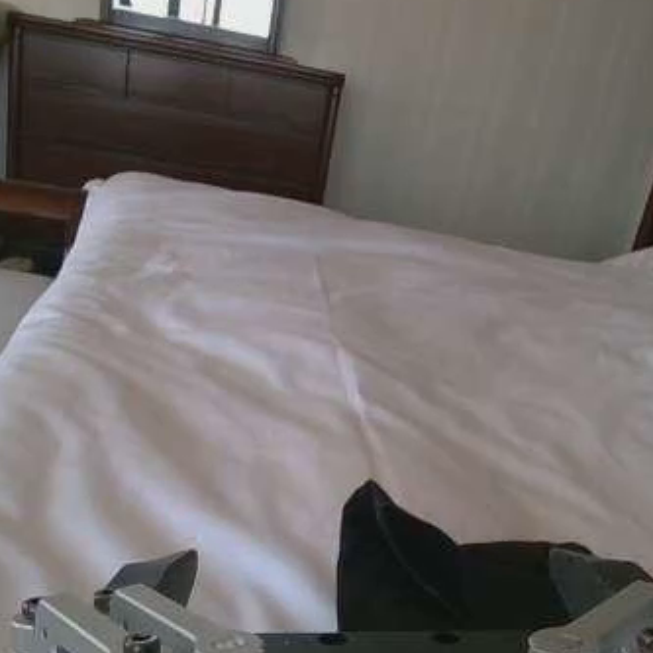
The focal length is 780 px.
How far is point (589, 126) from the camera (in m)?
3.447
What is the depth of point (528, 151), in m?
3.452
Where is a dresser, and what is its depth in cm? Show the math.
Position in the image: (108, 99)
Endpoints: (11, 96), (333, 132)
Size in the image = √((333 − 11)² + (132 − 96)²) = 324 px
True size ≈ 112.6 cm
Distance = focal length × true size / size in the image = 780 × 112.6 / 324 = 271.1 cm
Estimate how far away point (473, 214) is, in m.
3.528
